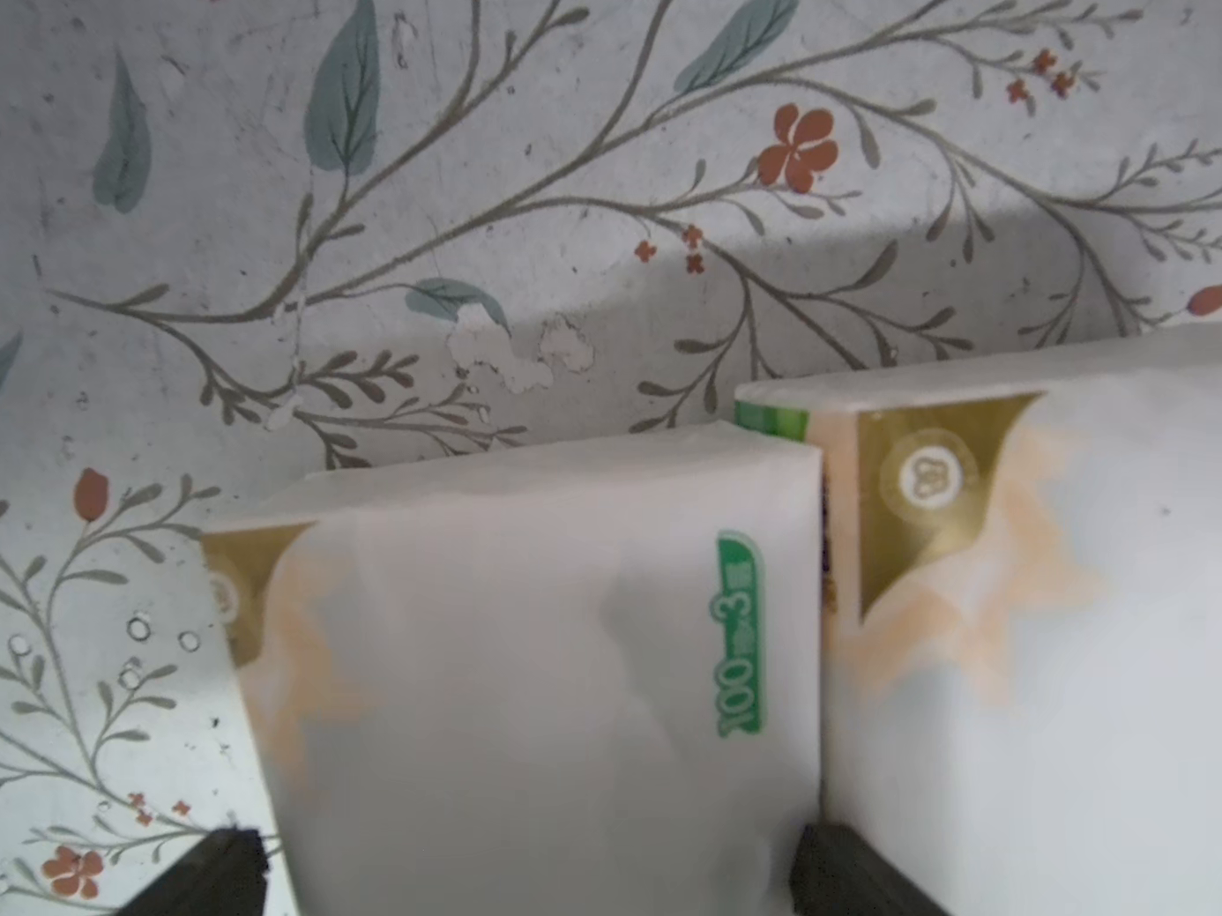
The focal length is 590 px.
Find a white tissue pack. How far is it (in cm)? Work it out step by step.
Pixel: (524, 633)
Opposite edges: (256, 742), (818, 740)
Size in pixels = sqrt((818 - 256)**2 + (742 - 740)**2) = 562 px
Actual size ~ 8.2 cm
Depth = focal length * actual size / size in pixels = 590 * 8.2 / 562 = 8.6 cm
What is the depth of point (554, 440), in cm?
12.7
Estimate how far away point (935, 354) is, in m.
0.122
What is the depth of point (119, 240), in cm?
11.9
